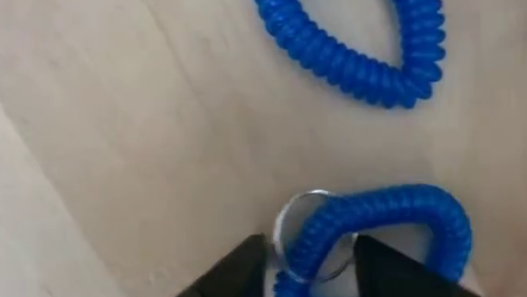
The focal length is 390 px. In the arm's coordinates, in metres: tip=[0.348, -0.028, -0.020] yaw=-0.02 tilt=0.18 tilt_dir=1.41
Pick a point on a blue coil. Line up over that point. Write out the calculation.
Blue coil: at (419, 204)
Where the gripper would land: (316, 252)
Gap right in the image: about 0.023 m
Gap up in the image: about 0.016 m
Image right, in the arm's axes = (cos(yaw), sin(yaw)) = (cos(-0.02), sin(-0.02)) = (1.000, -0.020)
Image up, in the arm's axes = (-sin(yaw), cos(yaw)) = (0.020, 1.000)
Move = gap right * image right + gap up * image up = 0.023 * (1.000, -0.020) + 0.016 * (0.020, 1.000) = (0.023, 0.016) m
Goal = tip + move = (0.348, -0.028) + (0.023, 0.016) = (0.371, -0.012) m
Length of the move = sqrt(0.023^2 + 0.016^2) = 0.028 m
Lined up to begin with (within 0.02 m)? 0.028 >= 0.02, so no
